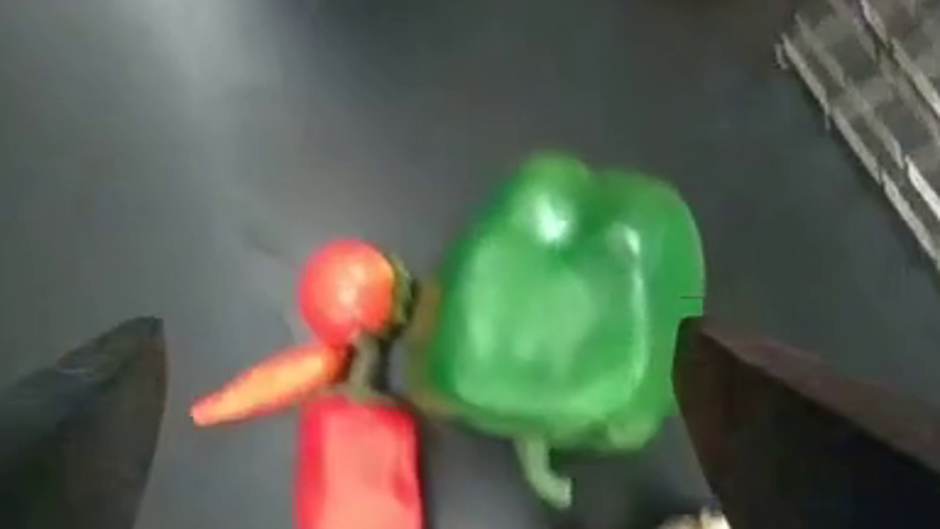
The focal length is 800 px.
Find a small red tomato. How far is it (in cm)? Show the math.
Location: (351, 275)
Endpoints: (348, 241), (348, 344)
Size in the image = 344 - 241 = 103 px
Physical size ≈ 3.2 cm
Distance = focal length × physical size / size in the image = 800 × 3.2 / 103 = 24.9 cm
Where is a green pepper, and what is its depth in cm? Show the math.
Location: (561, 300)
Endpoints: (485, 430), (667, 187)
Size in the image = √((667 - 485)² + (430 - 187)²) = 304 px
Physical size ≈ 7.8 cm
Distance = focal length × physical size / size in the image = 800 × 7.8 / 304 = 20.5 cm
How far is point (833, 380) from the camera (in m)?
0.084
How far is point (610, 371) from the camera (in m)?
0.186
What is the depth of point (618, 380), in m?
0.187
